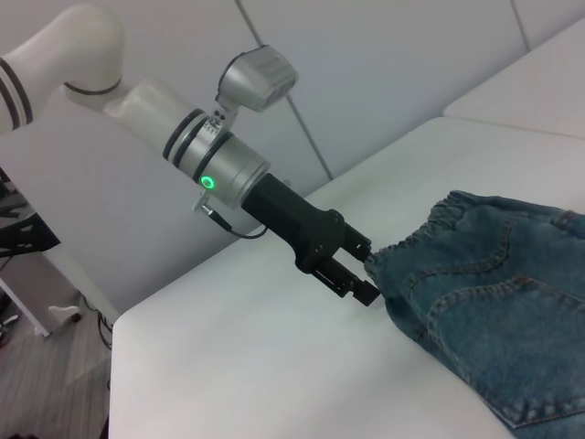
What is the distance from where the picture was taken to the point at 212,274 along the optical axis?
80.4 cm

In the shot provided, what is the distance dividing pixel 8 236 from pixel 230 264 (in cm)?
107.4

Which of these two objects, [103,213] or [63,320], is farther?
[63,320]

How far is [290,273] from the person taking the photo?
687 millimetres

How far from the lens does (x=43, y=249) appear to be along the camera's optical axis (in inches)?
64.19

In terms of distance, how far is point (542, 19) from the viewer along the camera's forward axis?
0.93 metres

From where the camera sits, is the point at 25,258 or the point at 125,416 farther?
the point at 25,258

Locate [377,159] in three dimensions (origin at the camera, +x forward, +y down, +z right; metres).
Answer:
(0.869, -0.096, 0.124)

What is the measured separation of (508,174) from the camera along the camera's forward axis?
2.042 feet

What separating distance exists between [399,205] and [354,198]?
0.338 ft

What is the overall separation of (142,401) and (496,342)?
0.39 m

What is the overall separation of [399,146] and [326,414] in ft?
1.72

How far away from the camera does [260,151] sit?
2.820 feet

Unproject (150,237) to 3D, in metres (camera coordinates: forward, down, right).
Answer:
(0.855, 0.025, -0.228)

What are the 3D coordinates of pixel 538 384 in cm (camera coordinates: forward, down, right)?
(35.1, 10.3, 15.1)

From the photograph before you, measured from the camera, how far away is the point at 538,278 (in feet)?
1.43

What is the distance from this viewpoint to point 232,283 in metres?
0.74

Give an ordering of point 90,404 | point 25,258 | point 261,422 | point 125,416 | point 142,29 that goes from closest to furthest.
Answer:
point 261,422
point 125,416
point 142,29
point 90,404
point 25,258

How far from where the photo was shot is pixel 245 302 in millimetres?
679

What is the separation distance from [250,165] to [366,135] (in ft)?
1.46

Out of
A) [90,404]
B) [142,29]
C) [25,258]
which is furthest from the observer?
[25,258]

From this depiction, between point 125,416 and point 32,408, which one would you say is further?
point 32,408

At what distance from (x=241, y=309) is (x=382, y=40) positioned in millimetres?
474
